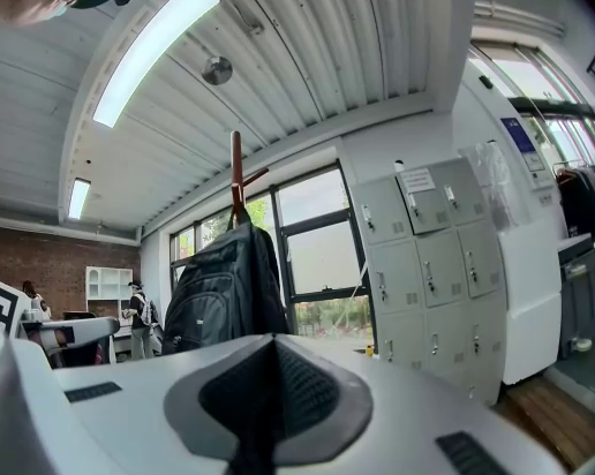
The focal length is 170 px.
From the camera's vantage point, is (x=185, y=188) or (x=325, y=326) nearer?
(x=325, y=326)

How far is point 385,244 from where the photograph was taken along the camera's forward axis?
1086 millimetres

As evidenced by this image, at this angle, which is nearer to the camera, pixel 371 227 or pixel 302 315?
pixel 371 227

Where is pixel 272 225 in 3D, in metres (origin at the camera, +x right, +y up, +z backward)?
(-0.335, 0.167, -2.343)

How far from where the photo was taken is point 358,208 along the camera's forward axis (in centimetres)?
118.3

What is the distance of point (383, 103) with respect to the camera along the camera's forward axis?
1631mm

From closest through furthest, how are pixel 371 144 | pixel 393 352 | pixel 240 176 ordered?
pixel 240 176
pixel 393 352
pixel 371 144

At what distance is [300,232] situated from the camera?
84.86 inches

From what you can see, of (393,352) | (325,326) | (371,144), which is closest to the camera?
(393,352)

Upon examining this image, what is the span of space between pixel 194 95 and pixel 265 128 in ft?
2.801

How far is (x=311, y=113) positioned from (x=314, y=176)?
0.776 metres

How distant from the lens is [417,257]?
3.278 feet

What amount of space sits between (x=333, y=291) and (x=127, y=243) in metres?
4.415

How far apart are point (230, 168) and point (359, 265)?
2109 mm

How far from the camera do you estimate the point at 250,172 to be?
221.3cm

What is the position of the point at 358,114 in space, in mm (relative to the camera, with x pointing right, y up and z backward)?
(700, 1374, -1718)

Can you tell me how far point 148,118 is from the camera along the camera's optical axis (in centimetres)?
117.8

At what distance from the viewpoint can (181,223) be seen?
2888mm

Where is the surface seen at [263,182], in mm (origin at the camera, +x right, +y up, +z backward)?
(-459, 762, -2321)

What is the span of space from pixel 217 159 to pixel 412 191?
2.218 metres

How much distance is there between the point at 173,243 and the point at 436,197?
4.176 m

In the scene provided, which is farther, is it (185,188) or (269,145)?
(185,188)

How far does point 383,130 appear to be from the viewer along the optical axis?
66.85 inches
